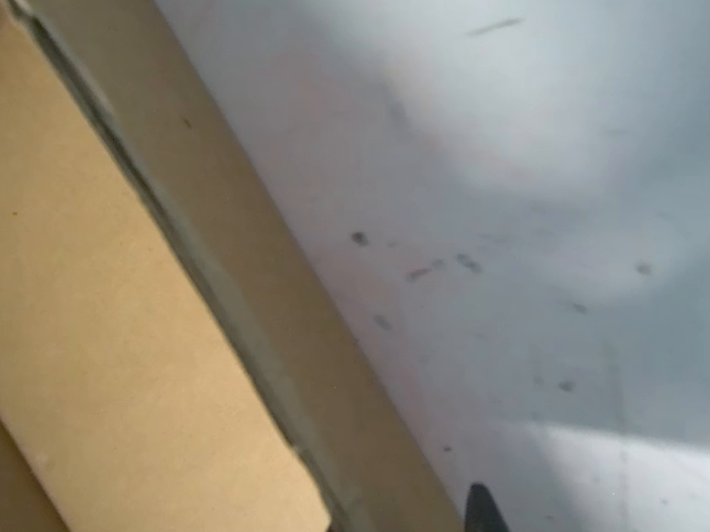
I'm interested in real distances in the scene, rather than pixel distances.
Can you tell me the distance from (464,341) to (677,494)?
53 mm

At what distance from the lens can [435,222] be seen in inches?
4.03

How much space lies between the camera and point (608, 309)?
9.1cm

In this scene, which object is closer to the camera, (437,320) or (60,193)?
(437,320)

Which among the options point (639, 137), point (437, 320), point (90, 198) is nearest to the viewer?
point (639, 137)

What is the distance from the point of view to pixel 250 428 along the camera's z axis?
141 millimetres

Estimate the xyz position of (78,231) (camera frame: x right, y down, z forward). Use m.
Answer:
(-0.081, -0.010, 0.150)

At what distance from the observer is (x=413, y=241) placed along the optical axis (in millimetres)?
106

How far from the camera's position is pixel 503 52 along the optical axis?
0.09m

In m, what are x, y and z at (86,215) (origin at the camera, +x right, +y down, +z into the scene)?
(-0.077, -0.014, 0.147)

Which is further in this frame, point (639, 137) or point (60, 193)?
point (60, 193)

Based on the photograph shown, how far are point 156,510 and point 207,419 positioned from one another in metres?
0.04

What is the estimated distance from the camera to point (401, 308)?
11.2 centimetres

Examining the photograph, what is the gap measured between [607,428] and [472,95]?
0.07 meters

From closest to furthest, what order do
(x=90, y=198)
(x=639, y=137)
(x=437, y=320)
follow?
(x=639, y=137)
(x=437, y=320)
(x=90, y=198)

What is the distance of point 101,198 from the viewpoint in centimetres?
14.3

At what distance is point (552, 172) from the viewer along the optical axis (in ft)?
0.29

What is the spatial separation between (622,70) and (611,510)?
0.289ft

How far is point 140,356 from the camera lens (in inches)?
5.98

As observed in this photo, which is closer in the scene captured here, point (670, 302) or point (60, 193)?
point (670, 302)

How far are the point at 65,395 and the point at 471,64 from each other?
162mm

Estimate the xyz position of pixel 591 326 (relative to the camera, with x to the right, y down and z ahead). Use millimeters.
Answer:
(50, 12, 93)

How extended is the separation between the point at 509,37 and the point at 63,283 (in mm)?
147
